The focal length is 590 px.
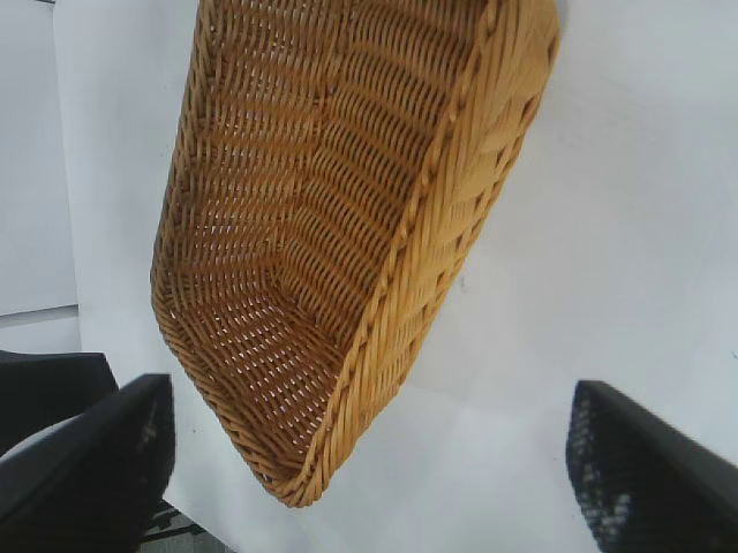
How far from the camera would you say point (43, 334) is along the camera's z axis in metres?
0.707

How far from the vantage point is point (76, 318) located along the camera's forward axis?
0.722 meters

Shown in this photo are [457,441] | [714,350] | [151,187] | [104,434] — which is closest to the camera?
[104,434]

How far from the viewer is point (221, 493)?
19.67 inches

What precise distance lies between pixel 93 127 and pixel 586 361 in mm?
555

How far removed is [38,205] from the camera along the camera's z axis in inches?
27.10

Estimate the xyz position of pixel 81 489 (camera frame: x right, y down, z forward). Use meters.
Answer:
(-0.041, 0.032, 0.084)

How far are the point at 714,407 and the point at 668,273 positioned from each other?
0.053 metres

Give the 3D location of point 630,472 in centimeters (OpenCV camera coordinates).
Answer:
(4.2, 3.4, 9.7)

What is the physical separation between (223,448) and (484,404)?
0.280 metres

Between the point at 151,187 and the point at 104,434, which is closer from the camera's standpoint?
the point at 104,434

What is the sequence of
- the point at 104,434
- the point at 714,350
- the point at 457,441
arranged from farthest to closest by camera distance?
the point at 457,441
the point at 714,350
the point at 104,434

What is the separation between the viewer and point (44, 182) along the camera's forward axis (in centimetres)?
68.8

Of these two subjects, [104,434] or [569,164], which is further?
[569,164]

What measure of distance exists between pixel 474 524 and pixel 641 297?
0.150 metres

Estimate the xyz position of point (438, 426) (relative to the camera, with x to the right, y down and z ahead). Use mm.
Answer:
(35, 88, 319)

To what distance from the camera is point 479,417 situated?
300 mm

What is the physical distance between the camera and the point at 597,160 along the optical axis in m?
0.250

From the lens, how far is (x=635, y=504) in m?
0.096

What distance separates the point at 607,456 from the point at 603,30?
199 millimetres

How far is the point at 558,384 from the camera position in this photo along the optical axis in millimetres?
268

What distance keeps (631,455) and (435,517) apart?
0.255 metres

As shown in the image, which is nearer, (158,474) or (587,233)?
(158,474)
